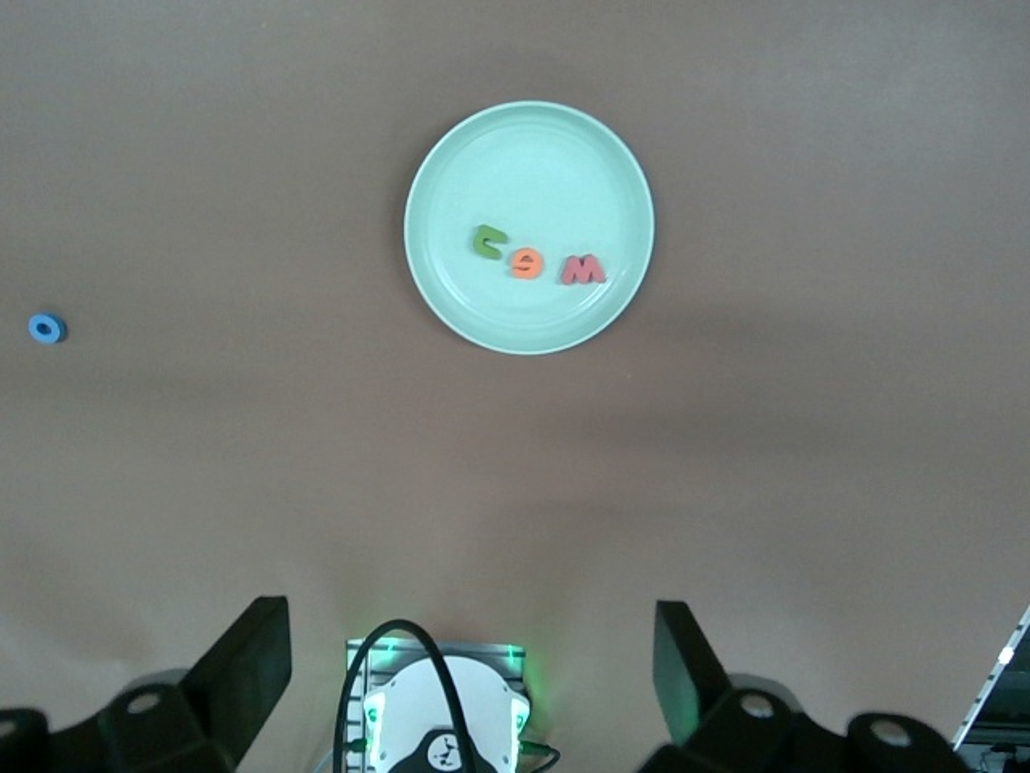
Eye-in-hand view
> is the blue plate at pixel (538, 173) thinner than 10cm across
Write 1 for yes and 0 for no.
0
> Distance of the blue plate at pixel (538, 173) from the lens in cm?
49.5cm
